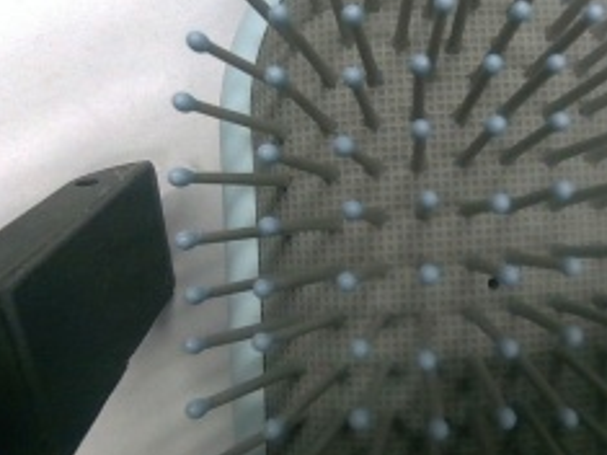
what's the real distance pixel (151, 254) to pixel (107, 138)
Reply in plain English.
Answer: From pixel (151, 254) to pixel (107, 138) it is 32 mm.
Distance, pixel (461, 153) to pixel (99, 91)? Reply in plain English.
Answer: Measured point to point, pixel (461, 153) and pixel (99, 91) are 63 mm apart.
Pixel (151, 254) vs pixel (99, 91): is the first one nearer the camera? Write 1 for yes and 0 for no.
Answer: 1
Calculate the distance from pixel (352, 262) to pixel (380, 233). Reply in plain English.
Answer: As the crow flies, pixel (352, 262) to pixel (380, 233) is 5 mm.
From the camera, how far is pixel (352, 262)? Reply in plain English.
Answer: The camera depth at pixel (352, 262) is 76 mm.
